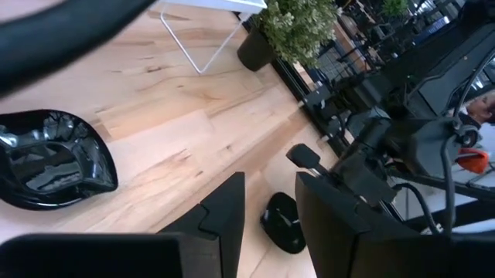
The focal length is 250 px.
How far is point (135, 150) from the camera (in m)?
0.292
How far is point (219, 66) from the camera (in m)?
0.493
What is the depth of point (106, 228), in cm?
23.3
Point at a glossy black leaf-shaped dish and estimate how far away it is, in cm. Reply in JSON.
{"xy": [57, 166], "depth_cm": 21.6}
